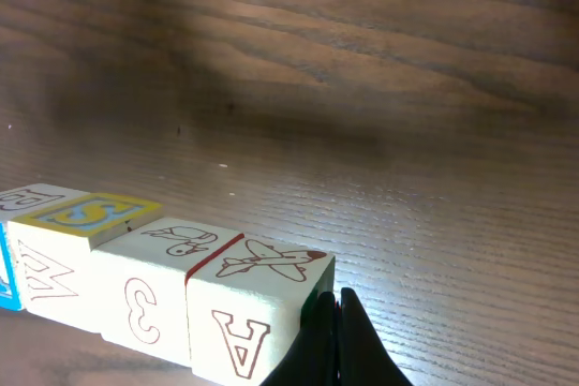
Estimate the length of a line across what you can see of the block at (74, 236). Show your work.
Real size ≈ 4.2 cm
Edges: (33, 312), (99, 193)
Size in the image = √((99 - 33)² + (312 - 193)²) = 136 px
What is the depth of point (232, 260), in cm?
9.5
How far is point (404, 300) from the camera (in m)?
0.183
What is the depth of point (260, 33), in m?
0.200
